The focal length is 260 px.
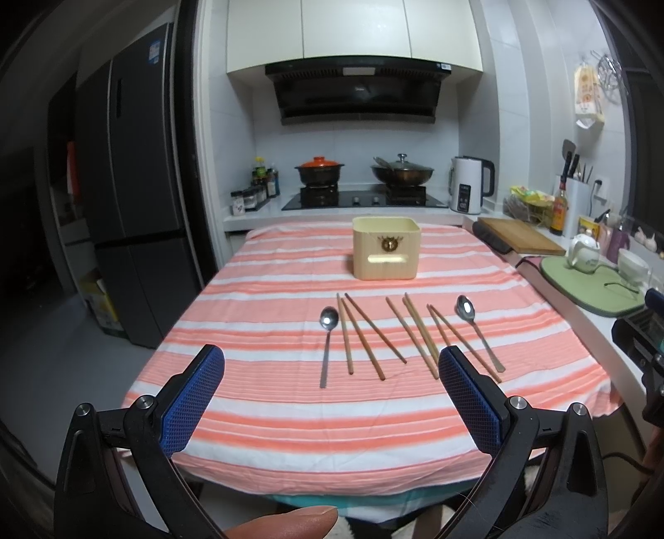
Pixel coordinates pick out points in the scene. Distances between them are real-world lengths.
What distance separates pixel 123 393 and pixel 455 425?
67.09 inches

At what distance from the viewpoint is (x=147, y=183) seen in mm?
902

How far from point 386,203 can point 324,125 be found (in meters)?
0.668

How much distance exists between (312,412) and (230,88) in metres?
1.369

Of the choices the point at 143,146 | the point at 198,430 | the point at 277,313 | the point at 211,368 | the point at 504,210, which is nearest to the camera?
the point at 211,368

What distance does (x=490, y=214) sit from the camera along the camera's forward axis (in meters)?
0.951

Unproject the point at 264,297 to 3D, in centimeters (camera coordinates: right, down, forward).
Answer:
(-14.9, 5.2, 57.5)

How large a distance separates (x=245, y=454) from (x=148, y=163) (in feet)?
3.865

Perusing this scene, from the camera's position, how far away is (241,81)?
105.1cm

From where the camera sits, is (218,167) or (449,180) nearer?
(218,167)

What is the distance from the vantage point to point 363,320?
19.01 inches

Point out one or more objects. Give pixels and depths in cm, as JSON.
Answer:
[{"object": "fridge", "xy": [133, 207], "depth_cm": 95.7}, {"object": "chopsticks", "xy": [380, 332], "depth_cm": 44.4}, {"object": "cream holder box", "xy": [386, 248], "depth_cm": 57.9}, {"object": "striped tablecloth", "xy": [291, 415], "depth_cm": 30.3}]

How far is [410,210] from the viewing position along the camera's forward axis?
101.6 centimetres

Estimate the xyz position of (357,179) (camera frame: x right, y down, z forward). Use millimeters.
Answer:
(173, -578, 1480)

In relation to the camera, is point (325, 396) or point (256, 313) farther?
point (256, 313)

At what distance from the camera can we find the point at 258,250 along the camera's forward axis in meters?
0.842

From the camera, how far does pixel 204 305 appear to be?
1.811 feet

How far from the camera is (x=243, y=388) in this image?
34.4cm
